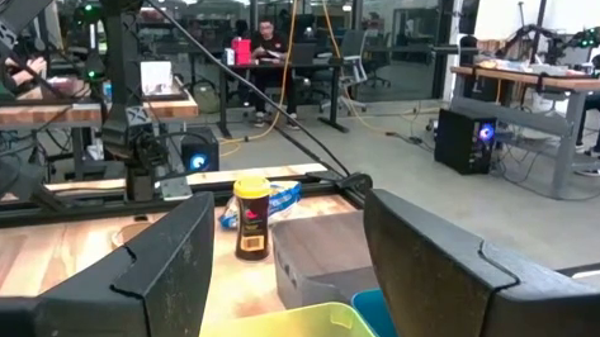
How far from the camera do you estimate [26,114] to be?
1585mm

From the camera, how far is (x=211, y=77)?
499.5 cm

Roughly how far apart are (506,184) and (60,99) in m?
3.285

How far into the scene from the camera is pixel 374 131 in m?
5.081

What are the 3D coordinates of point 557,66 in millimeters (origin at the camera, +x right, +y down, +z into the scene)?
(2077, -834, 3499)

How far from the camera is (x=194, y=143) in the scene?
2.618 meters

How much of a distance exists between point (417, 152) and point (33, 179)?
4.047 meters

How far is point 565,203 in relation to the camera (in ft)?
10.356

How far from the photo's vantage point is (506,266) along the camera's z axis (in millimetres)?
70

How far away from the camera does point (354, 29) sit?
16.425 ft

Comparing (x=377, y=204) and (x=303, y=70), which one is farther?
(x=303, y=70)

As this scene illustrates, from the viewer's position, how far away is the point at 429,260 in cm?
7.8

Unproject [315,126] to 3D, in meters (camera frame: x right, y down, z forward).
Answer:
(0.176, -0.538, 5.213)

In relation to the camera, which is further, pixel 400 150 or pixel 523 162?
pixel 400 150

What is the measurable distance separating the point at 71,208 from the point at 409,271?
27.90 inches

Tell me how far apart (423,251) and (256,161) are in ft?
12.020

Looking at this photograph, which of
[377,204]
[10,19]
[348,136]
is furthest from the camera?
[348,136]

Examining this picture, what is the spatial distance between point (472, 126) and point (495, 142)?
0.278m

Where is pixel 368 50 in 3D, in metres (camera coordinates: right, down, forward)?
(0.865, -1.526, 5.324)

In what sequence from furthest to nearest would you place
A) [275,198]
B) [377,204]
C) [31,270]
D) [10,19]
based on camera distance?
[275,198], [31,270], [10,19], [377,204]

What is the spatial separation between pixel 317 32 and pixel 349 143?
4.792 ft

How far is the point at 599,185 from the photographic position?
3.541 metres
